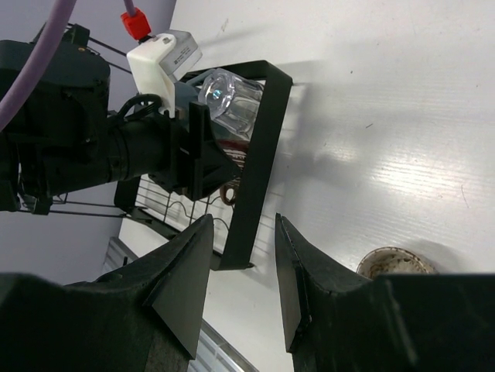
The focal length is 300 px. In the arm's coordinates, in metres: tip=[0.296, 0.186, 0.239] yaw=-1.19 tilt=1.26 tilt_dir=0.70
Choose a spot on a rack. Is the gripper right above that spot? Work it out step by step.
Rack: pixel (259, 155)
Spot straight below the gripper: (410, 242)
Offset right in the image ≈ -0.155 m
Offset up in the image ≈ 0.117 m
Image right, in the arm's axes = (cos(yaw), sin(yaw)) = (cos(-1.19), sin(-1.19)) = (0.372, -0.928)
Image up, in the arm's axes = (-sin(yaw), cos(yaw)) = (0.928, 0.372)
Move = offset right × image right + offset up × image up = -0.155 × (0.372, -0.928) + 0.117 × (0.928, 0.372) = (0.051, 0.187) m
Goal = tip + move = (0.296, 0.186) + (0.051, 0.187) = (0.347, 0.373) m
Length of the move = √(0.051² + 0.187²) = 0.194 m
Lined up (within 0.02 m)? 0.194 ≥ 0.02, so no
